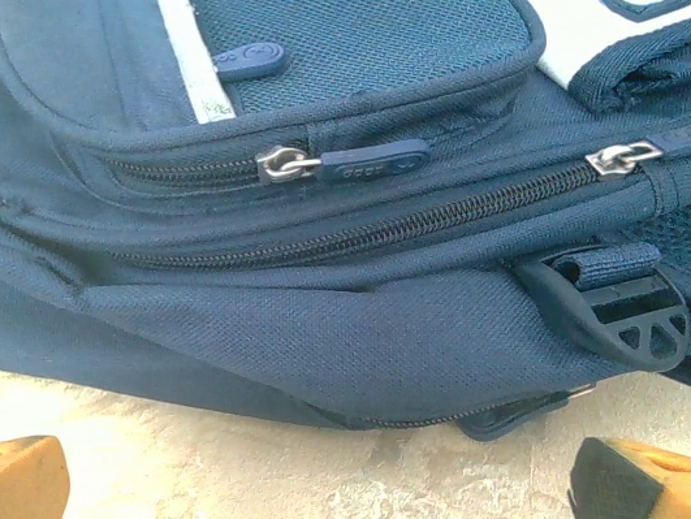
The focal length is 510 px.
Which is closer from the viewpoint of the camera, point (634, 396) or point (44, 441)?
point (44, 441)

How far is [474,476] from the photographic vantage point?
5.37 inches

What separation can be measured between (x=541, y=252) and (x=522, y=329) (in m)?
0.018

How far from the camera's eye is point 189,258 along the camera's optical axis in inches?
4.57

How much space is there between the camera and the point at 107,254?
121mm

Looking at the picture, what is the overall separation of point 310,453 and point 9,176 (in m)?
0.109

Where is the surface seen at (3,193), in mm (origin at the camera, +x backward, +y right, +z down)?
(-123, -86, -17)

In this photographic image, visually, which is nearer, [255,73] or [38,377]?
[255,73]

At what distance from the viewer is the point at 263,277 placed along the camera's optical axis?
11.6cm

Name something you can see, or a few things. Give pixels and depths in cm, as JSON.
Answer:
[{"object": "backpack", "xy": [333, 320], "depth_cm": 11.4}]

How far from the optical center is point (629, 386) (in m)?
0.151

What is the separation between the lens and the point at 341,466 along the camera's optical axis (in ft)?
0.457

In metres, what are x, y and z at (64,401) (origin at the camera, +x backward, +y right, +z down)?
(-0.154, -0.089, 0.045)

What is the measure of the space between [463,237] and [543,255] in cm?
1.9

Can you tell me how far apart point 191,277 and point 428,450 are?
8.1 cm

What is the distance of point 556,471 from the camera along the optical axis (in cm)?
13.7

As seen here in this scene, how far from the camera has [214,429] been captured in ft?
0.480
